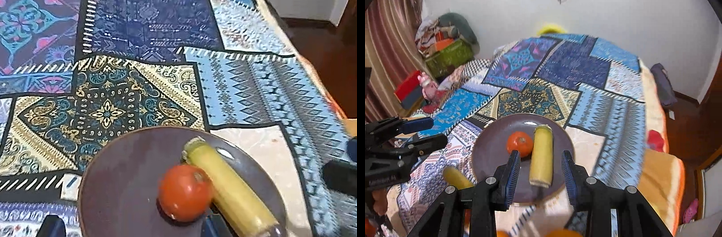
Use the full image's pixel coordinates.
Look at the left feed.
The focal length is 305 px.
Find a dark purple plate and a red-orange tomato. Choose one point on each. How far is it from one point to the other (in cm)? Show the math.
Dark purple plate: at (129, 221), depth ~ 25.6 cm
Red-orange tomato: at (185, 192), depth ~ 23.9 cm
Difference across the image ~ 5.3 cm
Depth difference = 25.6 - 23.9 = 1.7 cm
Straight-line distance = sqrt(difference across the image**2 + depth difference**2) = sqrt(5.3**2 + 1.7**2) = 5.6 cm
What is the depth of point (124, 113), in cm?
34.4
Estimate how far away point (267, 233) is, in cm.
25.3
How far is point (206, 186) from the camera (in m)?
0.244
